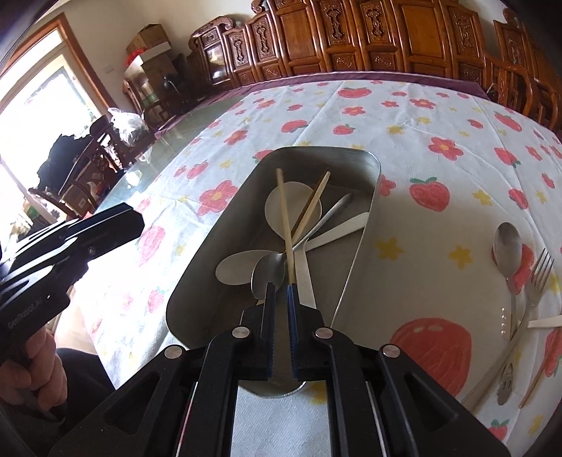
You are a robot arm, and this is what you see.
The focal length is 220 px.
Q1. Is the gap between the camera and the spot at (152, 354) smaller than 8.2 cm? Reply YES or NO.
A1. NO

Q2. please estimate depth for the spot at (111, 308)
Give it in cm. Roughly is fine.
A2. 25 cm

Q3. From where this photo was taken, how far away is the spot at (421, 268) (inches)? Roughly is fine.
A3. 6 in

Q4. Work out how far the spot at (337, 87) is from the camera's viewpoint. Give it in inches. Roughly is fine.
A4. 17 in

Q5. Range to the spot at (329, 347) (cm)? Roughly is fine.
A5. 7 cm

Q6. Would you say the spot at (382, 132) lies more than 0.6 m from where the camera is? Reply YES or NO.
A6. NO

